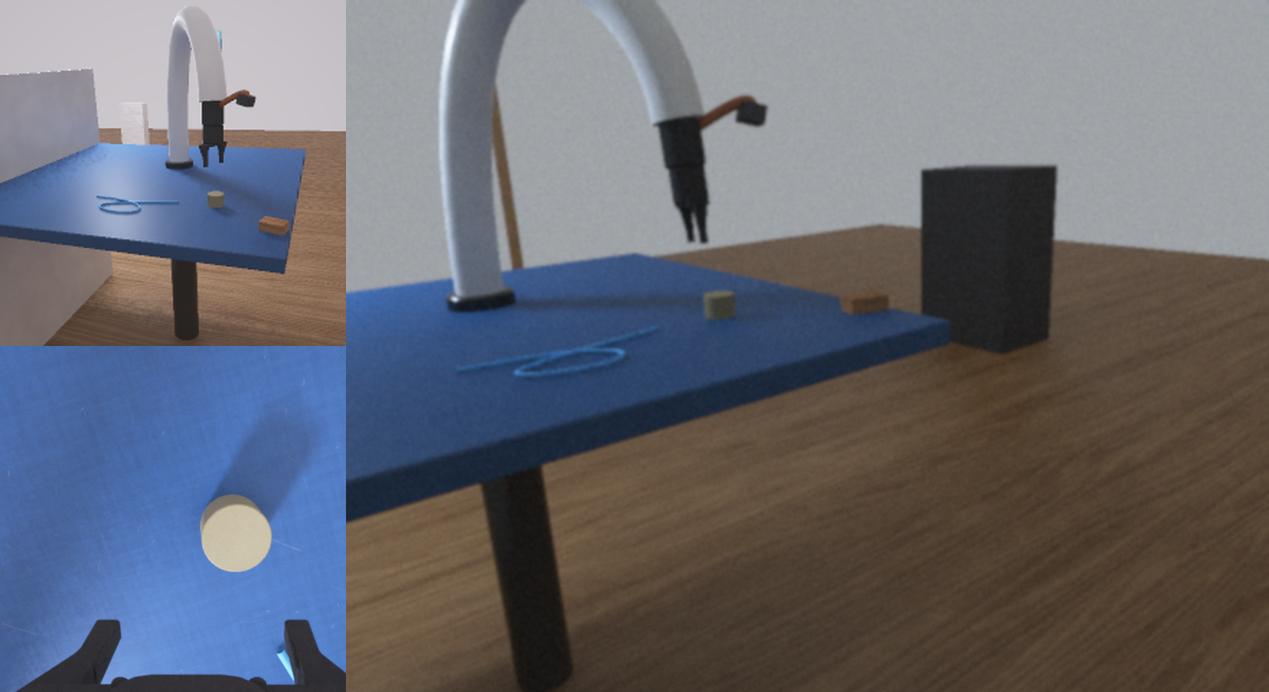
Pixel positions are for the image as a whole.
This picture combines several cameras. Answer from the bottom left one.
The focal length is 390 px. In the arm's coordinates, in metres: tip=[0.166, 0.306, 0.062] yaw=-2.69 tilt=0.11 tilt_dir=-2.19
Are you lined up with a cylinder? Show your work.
Cylinder: pixel (235, 533)
Going straight down, the gripper lands at: (197, 552)
Error right in the picture ≈ 0.019 m
Error up in the picture ≈ 0.019 m
Picture right, in the arm's axes = (cos(yaw), sin(yaw)) = (cos(-2.69), sin(-2.69)) = (-0.900, -0.436)
Picture up, in the arm's axes = (-sin(yaw), cos(yaw)) = (0.436, -0.900)
Move = error right × picture right + error up × picture up = 0.019 × (-0.900, -0.436) + 0.019 × (0.436, -0.900) = (-0.009, -0.025) m
Target = tip + move = (0.166, 0.306) + (-0.009, -0.025) = (0.157, 0.281) m
Length of the move = √((-0.009)² + (-0.025)²) = 0.027 m
Lined up (within 0.02 m)? 0.027 ≥ 0.02, so no
